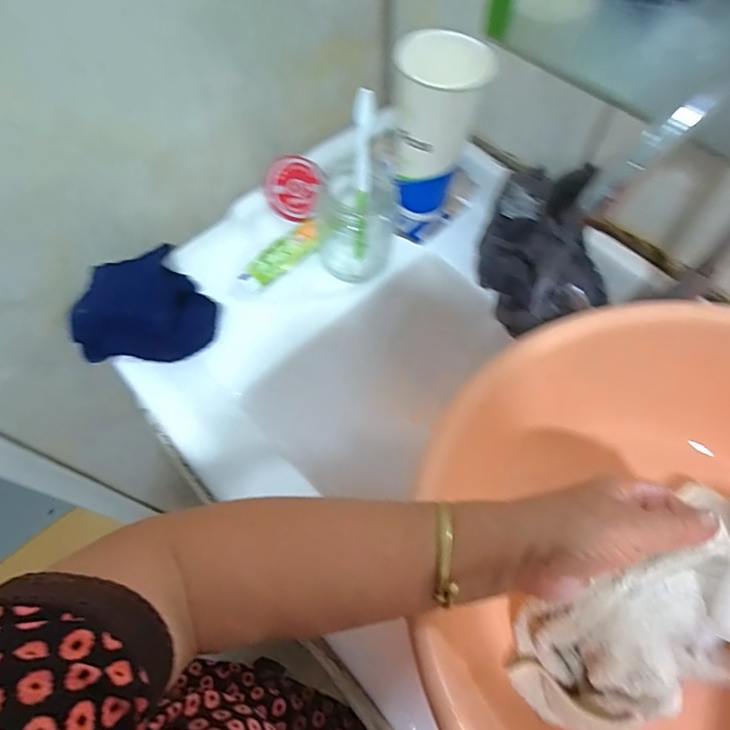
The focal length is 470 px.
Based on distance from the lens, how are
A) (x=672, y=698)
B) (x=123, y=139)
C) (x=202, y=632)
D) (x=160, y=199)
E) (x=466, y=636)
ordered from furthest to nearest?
(x=160, y=199) > (x=123, y=139) > (x=466, y=636) > (x=672, y=698) > (x=202, y=632)

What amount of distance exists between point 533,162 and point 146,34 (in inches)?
15.87

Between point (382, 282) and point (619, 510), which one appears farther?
point (382, 282)

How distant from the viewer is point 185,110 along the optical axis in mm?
459

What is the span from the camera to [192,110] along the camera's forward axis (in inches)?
18.21

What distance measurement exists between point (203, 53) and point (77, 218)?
7.91 inches

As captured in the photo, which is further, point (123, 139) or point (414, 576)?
point (123, 139)

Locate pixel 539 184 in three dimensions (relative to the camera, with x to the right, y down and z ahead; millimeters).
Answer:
(198, -205, 534)

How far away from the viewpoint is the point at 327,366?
0.505 m

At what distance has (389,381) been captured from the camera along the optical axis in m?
0.524

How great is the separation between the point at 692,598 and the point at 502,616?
0.579ft

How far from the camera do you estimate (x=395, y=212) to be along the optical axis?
1.820ft

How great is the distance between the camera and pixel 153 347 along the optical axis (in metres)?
0.461

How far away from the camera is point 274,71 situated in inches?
19.46

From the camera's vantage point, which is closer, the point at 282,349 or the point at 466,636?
the point at 466,636

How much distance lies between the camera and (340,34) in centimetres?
51.3

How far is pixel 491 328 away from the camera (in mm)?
523

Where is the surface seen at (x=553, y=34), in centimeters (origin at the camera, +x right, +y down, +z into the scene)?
(17.7, -31.0, 44.2)

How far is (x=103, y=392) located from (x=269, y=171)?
1.226ft

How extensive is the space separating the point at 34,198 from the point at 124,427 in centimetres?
36.0

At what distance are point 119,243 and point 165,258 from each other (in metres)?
0.051

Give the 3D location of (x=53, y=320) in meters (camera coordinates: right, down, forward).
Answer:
(-0.343, -0.049, 0.518)

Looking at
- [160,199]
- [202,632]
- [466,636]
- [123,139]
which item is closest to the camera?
[202,632]
